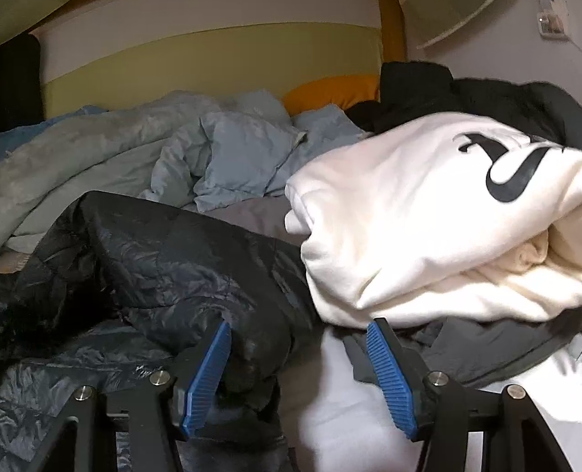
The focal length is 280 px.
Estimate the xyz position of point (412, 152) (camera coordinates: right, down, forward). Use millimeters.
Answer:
(107, -75, 225)

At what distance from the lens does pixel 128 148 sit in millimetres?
604

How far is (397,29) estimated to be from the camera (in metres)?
0.924

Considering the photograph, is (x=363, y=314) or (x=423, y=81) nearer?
(x=363, y=314)

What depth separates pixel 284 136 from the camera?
24.71 inches

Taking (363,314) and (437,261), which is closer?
(437,261)

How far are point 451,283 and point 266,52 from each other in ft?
3.517

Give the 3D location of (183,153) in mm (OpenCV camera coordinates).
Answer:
(-260, -201, 626)

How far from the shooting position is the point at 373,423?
15.6 centimetres

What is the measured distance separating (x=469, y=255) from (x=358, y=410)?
12.9 cm

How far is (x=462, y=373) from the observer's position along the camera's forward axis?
0.451 feet

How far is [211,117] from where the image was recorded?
2.070ft

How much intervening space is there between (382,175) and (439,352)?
0.525 feet

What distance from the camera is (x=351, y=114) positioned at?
78.4 cm

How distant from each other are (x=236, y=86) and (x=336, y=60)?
417mm

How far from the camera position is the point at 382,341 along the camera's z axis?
0.097 metres

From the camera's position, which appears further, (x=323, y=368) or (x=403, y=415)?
(x=323, y=368)
